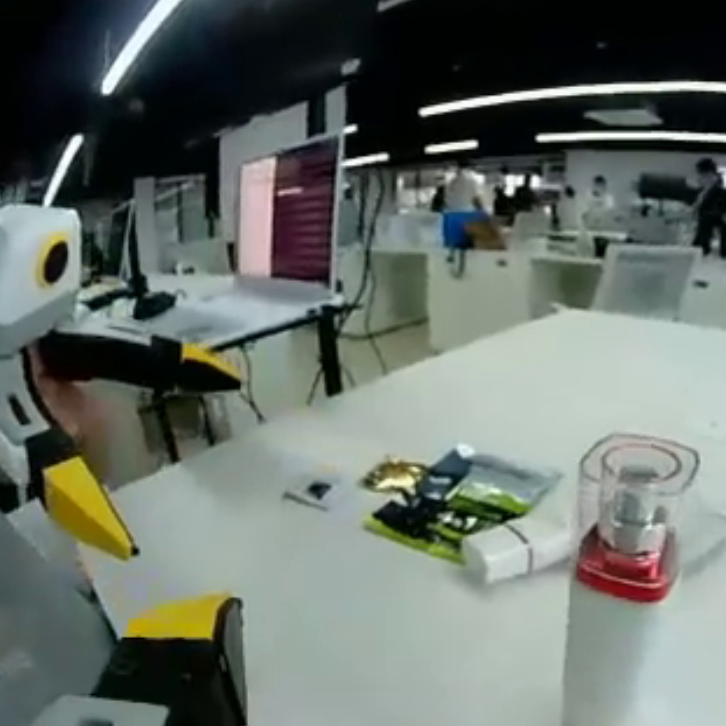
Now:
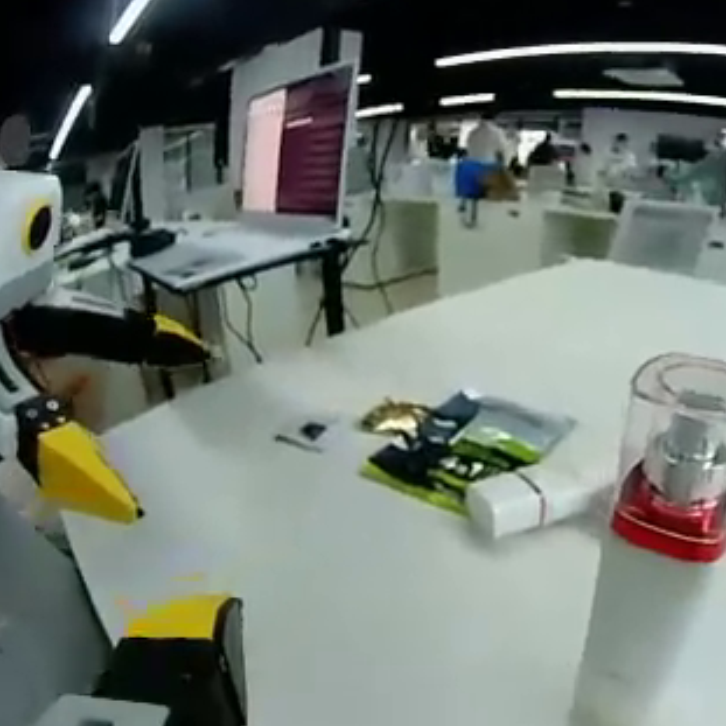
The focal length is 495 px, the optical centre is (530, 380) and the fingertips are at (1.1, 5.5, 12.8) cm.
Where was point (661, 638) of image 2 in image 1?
[625, 667]
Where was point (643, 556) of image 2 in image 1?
[603, 600]
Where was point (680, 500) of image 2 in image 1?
[628, 554]
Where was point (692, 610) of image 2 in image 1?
[648, 642]
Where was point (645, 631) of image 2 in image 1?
[611, 661]
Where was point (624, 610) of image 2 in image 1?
[592, 644]
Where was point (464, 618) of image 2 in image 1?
[462, 655]
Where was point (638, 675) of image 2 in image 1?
[610, 699]
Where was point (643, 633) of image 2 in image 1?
[609, 663]
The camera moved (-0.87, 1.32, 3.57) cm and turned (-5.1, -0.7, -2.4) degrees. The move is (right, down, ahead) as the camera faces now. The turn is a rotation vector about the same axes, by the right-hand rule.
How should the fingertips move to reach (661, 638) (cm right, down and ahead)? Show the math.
In image 1: (625, 667)
Lens distortion: too large to triangulate
Estimated depth: about 14.6 cm
Right of the camera: about 4.4 cm
Down from the camera: about 8.7 cm
Offset = (right, down, depth) - fingertips = (4.4, 8.7, 14.6) - (1.1, 5.5, 12.8) = (3.3, 3.2, 1.8) cm
Between the fingers? no
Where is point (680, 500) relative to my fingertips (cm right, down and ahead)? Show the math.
In image 1: (628, 554)
Lens distortion: small
Without the rotation = (628, 554) rotated by (5.1, 0.7, 2.4) degrees = (625, 510)
Shift in x = 625 - 680 = -55 px
Pixels from centre = 625 - 530 = 95 px
Depth = (focal length * move right - pixels from centre * move ahead) / shift = (495 * (-0.87) - 95 * 3.57) / (-55) = (-430.65 - 339.15) / (-55) = -769.8 / (-55) = 14.0 cm
Right of the camera: about 4.5 cm
Down from the camera: about 3.6 cm
Offset = (right, down, depth) - fingertips = (4.5, 3.6, 14.0) - (1.1, 5.5, 12.8) = (3.4, -1.9, 1.2) cm
Between the fingers? no
